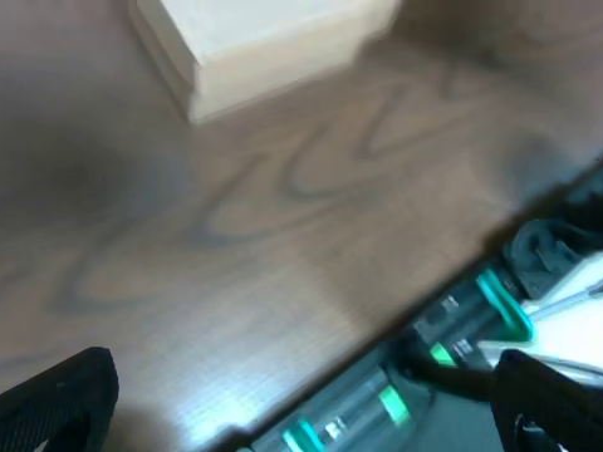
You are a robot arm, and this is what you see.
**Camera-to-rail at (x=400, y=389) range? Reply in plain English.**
Roughly 35.5 centimeters.

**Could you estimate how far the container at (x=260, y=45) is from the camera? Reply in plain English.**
Maybe 30.5 centimeters.

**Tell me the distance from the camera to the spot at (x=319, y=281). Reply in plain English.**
About 37.8 centimeters from the camera.

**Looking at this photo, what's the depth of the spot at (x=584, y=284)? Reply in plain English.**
The depth is 45.5 centimeters.

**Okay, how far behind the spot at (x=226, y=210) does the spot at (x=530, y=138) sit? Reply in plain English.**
About 13.0 centimeters further away.

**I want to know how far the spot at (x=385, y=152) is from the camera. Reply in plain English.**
It's roughly 43.1 centimeters from the lens.

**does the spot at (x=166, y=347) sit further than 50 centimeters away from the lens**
No

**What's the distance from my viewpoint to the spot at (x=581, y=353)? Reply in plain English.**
Maybe 44.0 centimeters.

